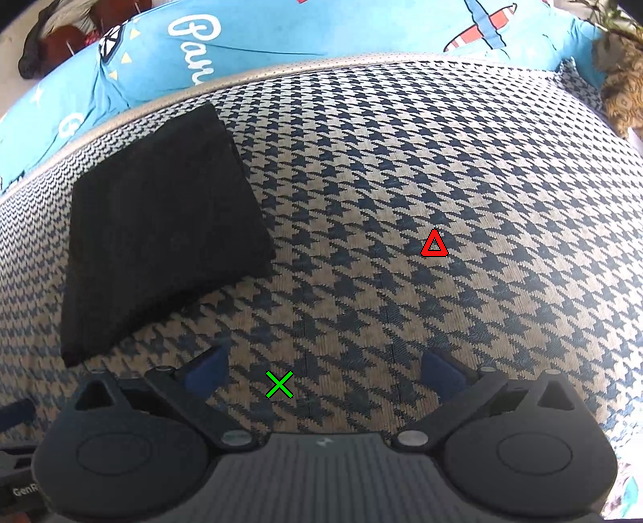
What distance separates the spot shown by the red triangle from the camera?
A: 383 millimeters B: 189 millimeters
B
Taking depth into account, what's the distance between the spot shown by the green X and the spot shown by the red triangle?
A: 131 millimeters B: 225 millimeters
A
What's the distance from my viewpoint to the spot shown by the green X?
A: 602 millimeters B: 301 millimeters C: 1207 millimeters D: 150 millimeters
D
